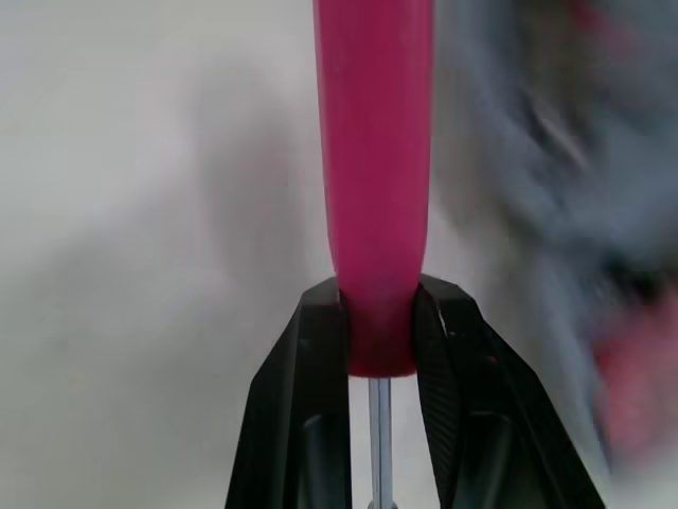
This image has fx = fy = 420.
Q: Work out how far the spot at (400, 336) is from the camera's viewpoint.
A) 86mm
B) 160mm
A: A) 86mm
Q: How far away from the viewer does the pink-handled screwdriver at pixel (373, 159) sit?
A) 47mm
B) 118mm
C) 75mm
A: C) 75mm
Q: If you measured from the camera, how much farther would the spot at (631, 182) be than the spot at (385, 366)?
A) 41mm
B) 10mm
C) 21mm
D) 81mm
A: A) 41mm
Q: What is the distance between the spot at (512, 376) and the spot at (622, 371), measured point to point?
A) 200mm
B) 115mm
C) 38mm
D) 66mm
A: B) 115mm
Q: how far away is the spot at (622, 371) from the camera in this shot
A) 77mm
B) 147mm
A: B) 147mm
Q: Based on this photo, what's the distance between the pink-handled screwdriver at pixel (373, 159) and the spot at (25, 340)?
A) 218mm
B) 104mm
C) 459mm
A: B) 104mm
